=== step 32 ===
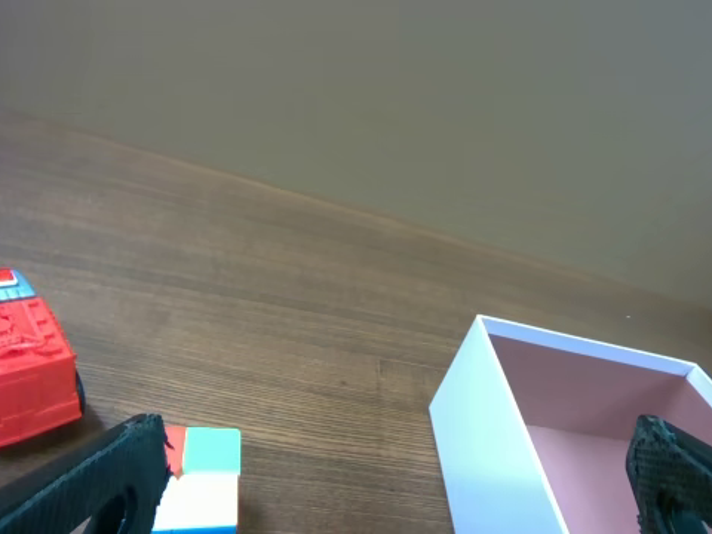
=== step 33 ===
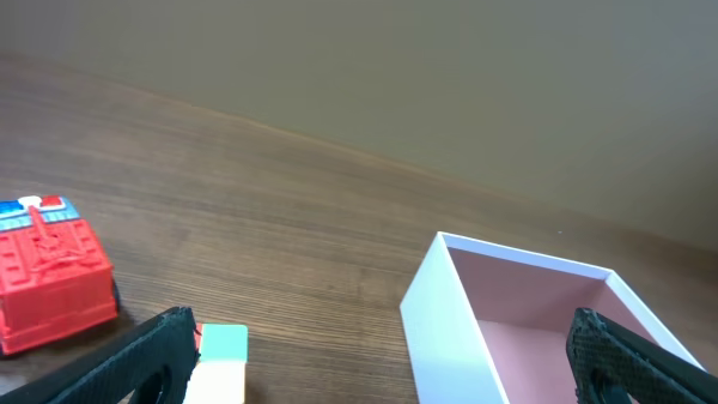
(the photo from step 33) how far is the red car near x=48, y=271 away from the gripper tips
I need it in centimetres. Approx. 20.3 centimetres.
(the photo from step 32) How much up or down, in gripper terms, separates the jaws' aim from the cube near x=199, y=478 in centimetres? Down: 10.0 centimetres.
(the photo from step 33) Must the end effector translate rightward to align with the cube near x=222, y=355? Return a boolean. False
